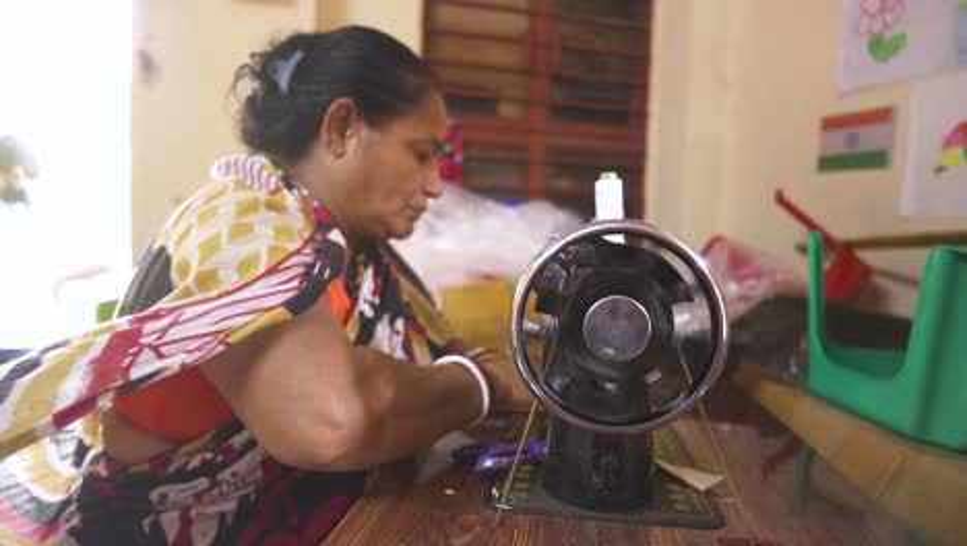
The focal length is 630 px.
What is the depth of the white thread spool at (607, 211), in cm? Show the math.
Edges: (608, 171), (610, 241)
Real size ≈ 6.7 cm
Apparent size = √((610 − 608)² + (241 − 171)²) = 70 px
Depth = focal length × real size / apparent size = 630 × 6.7 / 70 = 60.3 cm
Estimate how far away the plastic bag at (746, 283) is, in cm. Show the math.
Edges: (715, 234), (748, 311)
Real size ≈ 21.4 cm
Apparent size = √((748 − 715)² + (311 − 234)²) = 84 px
Depth = focal length × real size / apparent size = 630 × 21.4 / 84 = 160.5 cm
